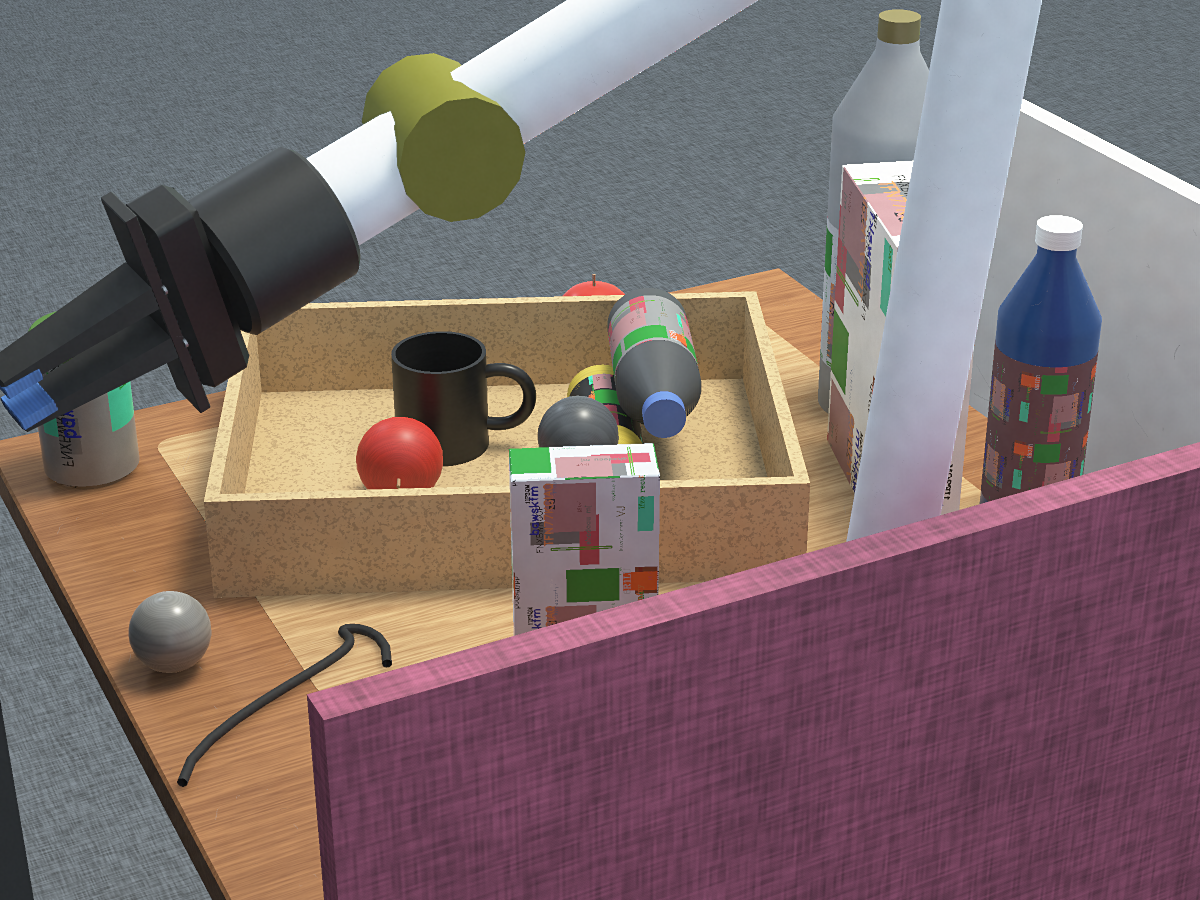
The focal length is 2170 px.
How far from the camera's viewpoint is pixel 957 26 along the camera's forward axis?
1.029 meters

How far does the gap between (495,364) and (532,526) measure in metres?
0.377

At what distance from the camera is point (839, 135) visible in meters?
1.577

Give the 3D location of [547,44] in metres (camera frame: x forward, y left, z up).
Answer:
(1.002, 0.024, 0.187)

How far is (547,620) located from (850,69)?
11.785 ft

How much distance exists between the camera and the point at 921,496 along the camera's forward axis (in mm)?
1137

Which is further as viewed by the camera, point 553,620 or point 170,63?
point 170,63

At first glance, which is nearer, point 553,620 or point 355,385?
point 553,620

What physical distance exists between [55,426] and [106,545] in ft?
0.338

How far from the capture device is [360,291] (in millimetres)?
3719

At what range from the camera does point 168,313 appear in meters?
0.971

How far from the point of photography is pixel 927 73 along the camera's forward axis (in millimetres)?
1562

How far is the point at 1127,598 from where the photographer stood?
42.39 inches

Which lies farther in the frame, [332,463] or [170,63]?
[170,63]

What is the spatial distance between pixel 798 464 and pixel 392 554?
279mm

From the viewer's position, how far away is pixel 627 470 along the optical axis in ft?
4.055

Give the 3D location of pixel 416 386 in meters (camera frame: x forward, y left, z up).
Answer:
(1.578, 0.133, 0.046)

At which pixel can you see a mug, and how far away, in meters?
(453,391), 1.579 meters
